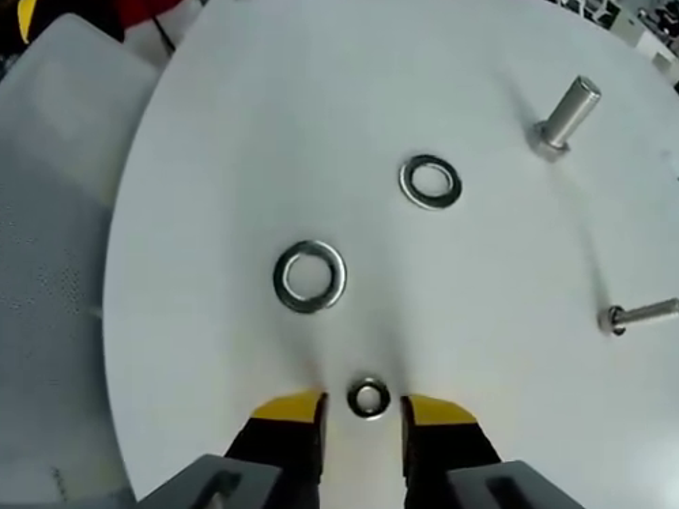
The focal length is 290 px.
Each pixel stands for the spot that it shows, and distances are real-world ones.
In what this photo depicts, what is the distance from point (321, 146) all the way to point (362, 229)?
0.06 metres

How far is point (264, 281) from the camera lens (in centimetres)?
13.4

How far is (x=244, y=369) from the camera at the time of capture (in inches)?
4.76

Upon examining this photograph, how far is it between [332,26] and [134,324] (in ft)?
0.94

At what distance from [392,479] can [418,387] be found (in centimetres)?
4.7

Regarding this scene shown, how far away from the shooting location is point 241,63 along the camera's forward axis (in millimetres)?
197

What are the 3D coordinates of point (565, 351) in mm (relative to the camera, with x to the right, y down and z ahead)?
(120, 50, 112)

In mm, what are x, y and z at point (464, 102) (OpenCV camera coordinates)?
(85, -107, 168)

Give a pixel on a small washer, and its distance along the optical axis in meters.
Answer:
(370, 398), 0.114 meters

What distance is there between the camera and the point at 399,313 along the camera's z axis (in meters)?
0.13

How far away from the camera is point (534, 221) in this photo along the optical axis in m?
0.14

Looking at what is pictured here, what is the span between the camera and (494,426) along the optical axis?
105mm

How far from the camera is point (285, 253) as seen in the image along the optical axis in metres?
0.14

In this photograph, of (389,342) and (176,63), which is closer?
(389,342)

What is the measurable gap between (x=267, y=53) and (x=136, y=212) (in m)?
0.17

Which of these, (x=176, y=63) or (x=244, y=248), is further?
(x=176, y=63)

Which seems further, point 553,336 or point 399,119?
point 399,119

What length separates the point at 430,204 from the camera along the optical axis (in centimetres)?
14.2
